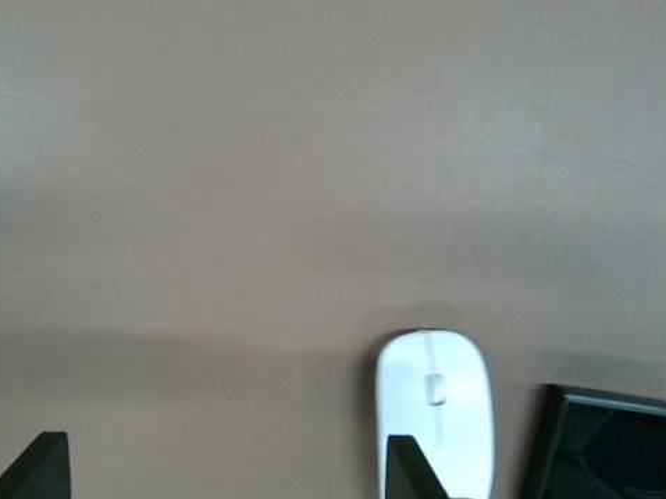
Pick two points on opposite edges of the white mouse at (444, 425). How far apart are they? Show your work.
Physical size ≈ 5.7 cm
Endpoints: (378, 428), (492, 424)
Size in the image = √((492 - 378)² + (428 - 424)²) = 114 px
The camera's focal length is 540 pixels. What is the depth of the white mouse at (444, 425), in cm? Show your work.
Depth = focal length × physical size / size in the image = 540 × 5.7 / 114 = 27.0 cm
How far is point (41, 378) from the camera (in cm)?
28.0
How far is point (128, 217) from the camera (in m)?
0.27
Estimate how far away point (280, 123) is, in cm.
26.5
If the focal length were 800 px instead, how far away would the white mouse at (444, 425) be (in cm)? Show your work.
Depth = focal length × physical size / size in the image = 800 × 5.7 / 114 = 40.0 cm
